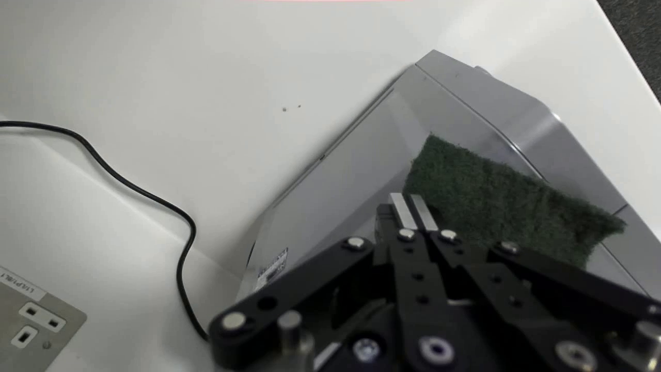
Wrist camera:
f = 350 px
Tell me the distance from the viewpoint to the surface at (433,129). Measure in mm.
236 millimetres.

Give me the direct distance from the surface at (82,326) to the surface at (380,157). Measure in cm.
34.3 centimetres.

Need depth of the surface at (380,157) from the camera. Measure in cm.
27.3 centimetres.

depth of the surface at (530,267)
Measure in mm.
111 millimetres.

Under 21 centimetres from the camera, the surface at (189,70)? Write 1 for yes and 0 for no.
0

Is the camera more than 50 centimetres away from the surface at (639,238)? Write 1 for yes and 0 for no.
0

